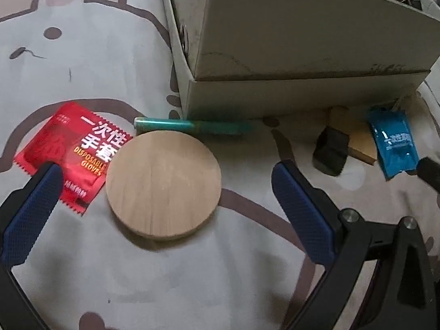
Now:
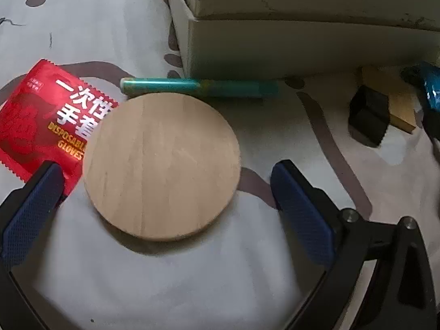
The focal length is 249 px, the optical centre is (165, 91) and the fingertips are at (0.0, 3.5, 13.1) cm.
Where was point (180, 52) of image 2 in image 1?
[179, 94]
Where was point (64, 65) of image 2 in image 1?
[84, 99]
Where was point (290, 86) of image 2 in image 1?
[267, 125]
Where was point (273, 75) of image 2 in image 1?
[253, 117]
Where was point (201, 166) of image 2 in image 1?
[193, 185]
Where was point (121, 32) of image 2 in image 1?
[131, 73]
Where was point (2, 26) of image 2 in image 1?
[23, 56]
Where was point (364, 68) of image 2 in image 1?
[333, 109]
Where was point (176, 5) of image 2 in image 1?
[177, 55]
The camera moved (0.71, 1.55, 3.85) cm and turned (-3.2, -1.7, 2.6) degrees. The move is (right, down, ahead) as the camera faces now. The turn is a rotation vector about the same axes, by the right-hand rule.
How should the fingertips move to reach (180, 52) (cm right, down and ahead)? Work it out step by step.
In image 1: (179, 94)
Lens distortion: small
Without the rotation = (179, 94) rotated by (3.2, 1.7, -2.6) degrees = (186, 79)
Parallax in y = 79 − 52 = 27 px
Pixels from centre = 79 − 91 = -12 px
Depth = (focal length × move down − pixels from centre × move ahead) / parallax = (249 × 1.55 − (-12) × 3.85) / 27 = (385.95 − (-46.2)) / 27 = 432.15 / 27 = 16.0 cm
Right of the camera = (x − centre x) × depth / focal length = (180 − 165) × 16.0 / 249 = 1.0 cm
Down from the camera = (y − centre y) × depth / focal length = (52 − 91) × 16.0 / 249 = -2.5 cm
From the fingertips = (right, down, depth) − fingertips = (1.0, -2.5, 16.0) − (0.0, 3.5, 13.1) = (1.0, -6.0, 2.9) cm
Between the fingers? no
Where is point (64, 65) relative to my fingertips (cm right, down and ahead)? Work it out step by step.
In image 1: (84, 99)
Lens distortion: too large to triangulate
Estimated depth ≈ 14.9 cm
Right of the camera ≈ -6.4 cm
Down from the camera ≈ -1.7 cm
From the fingertips = (right, down, depth) − fingertips = (-6.4, -1.7, 14.9) − (0.0, 3.5, 13.1) = (-6.4, -5.2, 1.8) cm
Between the fingers? no
